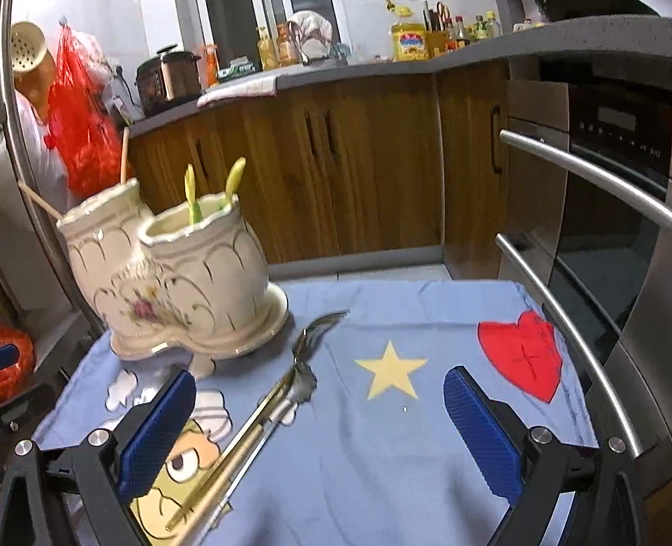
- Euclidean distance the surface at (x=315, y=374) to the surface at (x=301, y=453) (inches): 2.5
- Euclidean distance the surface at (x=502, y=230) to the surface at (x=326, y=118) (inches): 25.6
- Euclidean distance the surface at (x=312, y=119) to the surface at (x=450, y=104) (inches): 17.4
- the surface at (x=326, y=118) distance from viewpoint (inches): 36.6
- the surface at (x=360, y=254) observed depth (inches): 47.6
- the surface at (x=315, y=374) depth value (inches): 8.5
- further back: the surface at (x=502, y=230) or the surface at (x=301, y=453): surface at (x=502, y=230)
